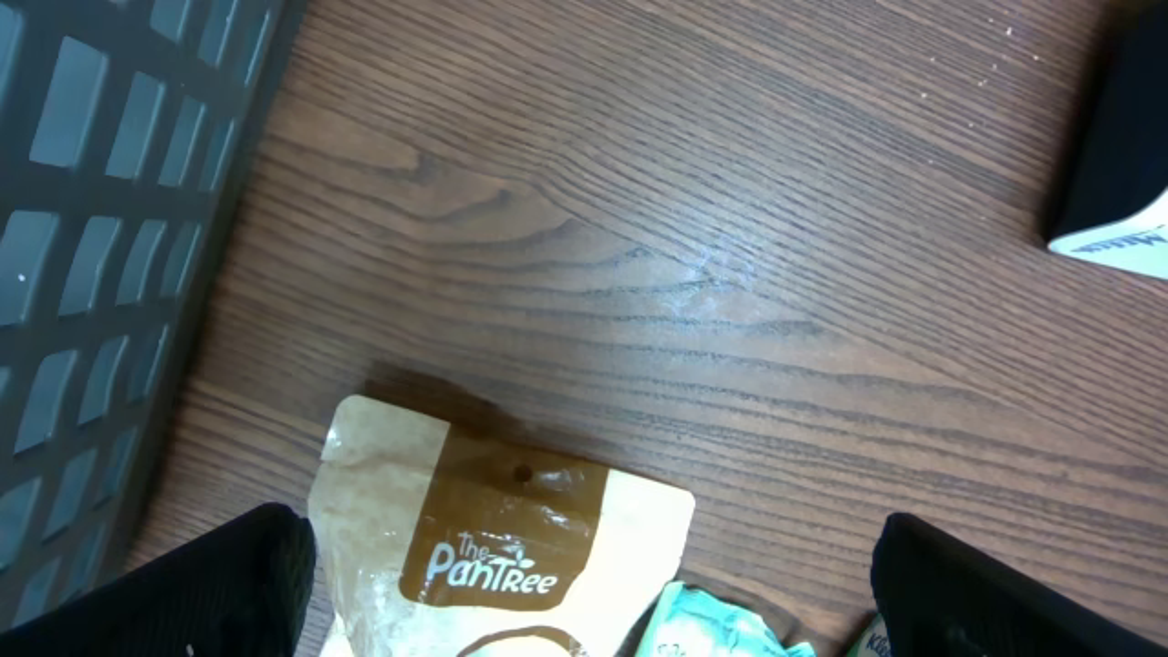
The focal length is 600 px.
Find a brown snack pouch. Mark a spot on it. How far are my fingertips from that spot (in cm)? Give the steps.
Where the fingertips would meet: at (580, 539), depth ≈ 9.5 cm
Brown snack pouch: at (500, 546), depth ≈ 22.7 cm
Forward = object depth - fingertip depth = 22.7 - 9.5 = 13.2 cm
Right of the fingertips ≈ -3.2 cm
Down from the fingertips ≈ 5.0 cm
Total distance = sqrt(forward^2 + right^2 + down^2) = sqrt(13.2^2 + (-3.2)^2 + 5.0^2) = 14.5 cm
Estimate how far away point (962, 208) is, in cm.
25.9
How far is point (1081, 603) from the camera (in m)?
0.282
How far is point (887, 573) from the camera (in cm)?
9.2
